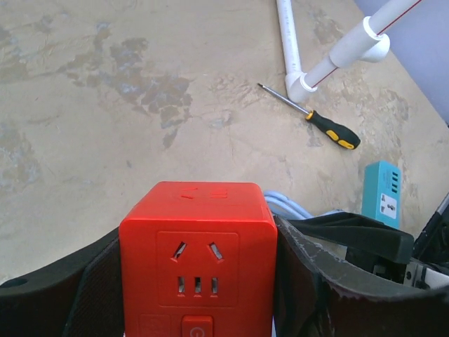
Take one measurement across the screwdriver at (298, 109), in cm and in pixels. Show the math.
Real size ≈ 19.4 cm
Edges: (258, 85), (358, 145)
Size in the image = √((358 - 258)² + (145 - 85)²) = 117 px
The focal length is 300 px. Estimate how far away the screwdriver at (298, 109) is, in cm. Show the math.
Depth = focal length × real size / size in the image = 300 × 19.4 / 117 = 49.7 cm
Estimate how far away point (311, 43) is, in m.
0.576
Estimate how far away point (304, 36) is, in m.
0.573
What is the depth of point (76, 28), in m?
0.405
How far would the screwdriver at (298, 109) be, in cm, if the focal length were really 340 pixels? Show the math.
Depth = focal length × real size / size in the image = 340 × 19.4 / 117 = 56.4 cm
